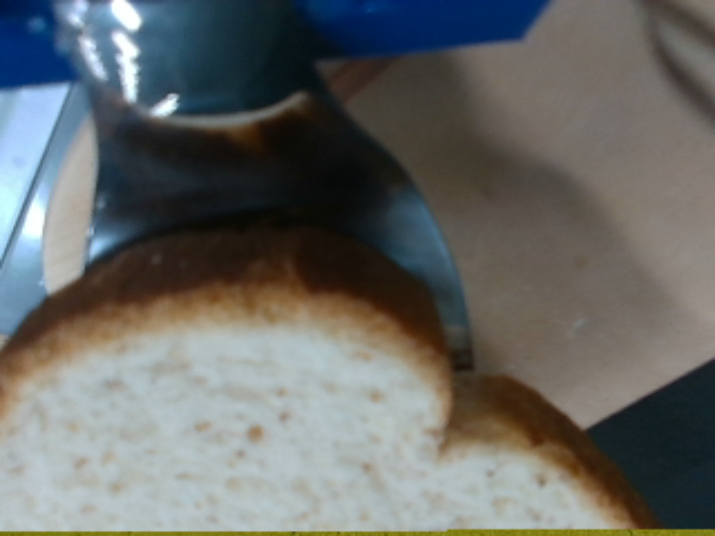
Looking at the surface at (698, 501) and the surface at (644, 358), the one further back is the surface at (698, 501).
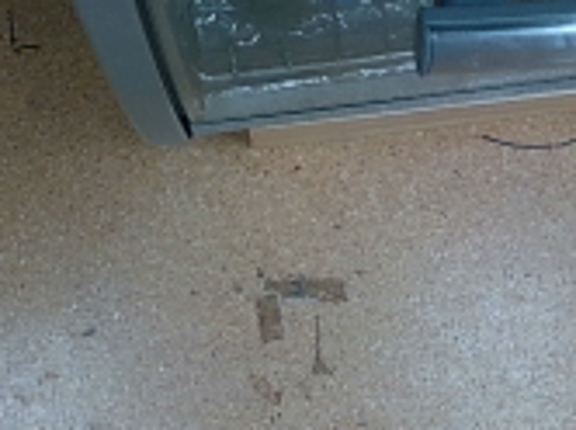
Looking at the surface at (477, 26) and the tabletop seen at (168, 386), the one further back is the tabletop seen at (168, 386).
